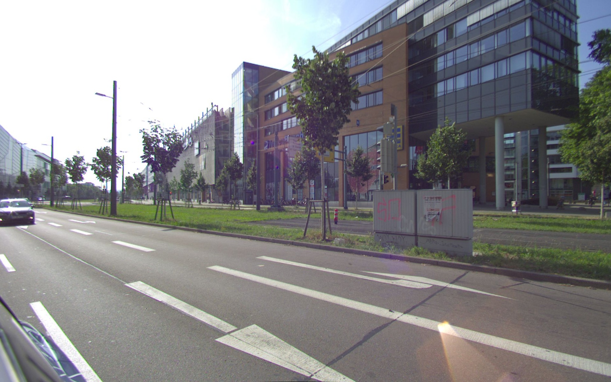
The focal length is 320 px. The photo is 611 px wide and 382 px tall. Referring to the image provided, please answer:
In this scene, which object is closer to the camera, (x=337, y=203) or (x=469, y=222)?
(x=469, y=222)

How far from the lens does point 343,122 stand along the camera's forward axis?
33.1ft

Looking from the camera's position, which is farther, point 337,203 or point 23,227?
point 337,203

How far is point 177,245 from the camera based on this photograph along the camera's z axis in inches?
368

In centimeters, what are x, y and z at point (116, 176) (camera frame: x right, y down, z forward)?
(-1349, -97, 2326)

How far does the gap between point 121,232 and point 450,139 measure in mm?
18529

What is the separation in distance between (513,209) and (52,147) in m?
56.3

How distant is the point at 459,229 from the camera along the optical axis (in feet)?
22.9

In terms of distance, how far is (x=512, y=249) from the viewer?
9.01 meters

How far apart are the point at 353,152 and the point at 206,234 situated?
27360 millimetres

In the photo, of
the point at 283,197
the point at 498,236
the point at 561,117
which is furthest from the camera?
the point at 283,197

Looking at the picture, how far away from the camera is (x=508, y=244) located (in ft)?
33.7

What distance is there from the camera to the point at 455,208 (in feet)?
23.2

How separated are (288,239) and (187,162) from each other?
1428 inches

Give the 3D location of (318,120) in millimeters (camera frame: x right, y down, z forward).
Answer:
(533, -2018, 9557)

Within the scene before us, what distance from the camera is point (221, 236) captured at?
449 inches

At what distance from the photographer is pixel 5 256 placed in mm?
8348

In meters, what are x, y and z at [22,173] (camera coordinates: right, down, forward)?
(-49.93, -2.96, 56.88)

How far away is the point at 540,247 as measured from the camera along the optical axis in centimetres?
899

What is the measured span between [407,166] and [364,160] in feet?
85.5

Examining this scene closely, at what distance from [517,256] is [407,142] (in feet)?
115

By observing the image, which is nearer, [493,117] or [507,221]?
[507,221]

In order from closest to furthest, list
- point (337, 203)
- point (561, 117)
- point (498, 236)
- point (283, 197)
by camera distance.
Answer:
point (498, 236), point (561, 117), point (337, 203), point (283, 197)
